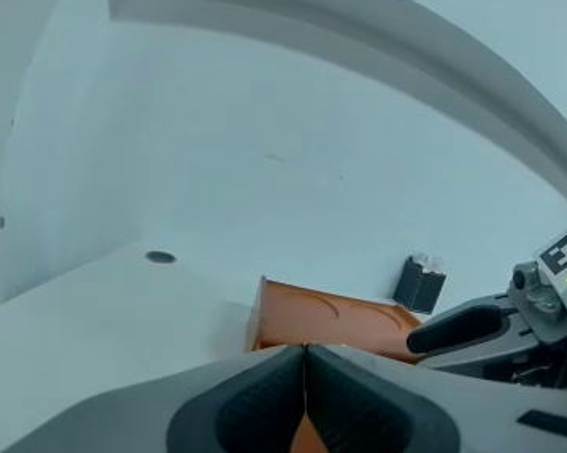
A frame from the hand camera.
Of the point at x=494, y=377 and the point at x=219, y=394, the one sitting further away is the point at x=494, y=377.
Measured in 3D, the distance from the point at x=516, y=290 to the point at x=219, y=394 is 10 inches.
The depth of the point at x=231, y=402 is 3 inches.
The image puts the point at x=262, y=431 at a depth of 3 inches.
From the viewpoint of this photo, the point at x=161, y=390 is 3 inches away.
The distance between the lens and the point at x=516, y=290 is 6 inches.
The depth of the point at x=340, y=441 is 3 inches.
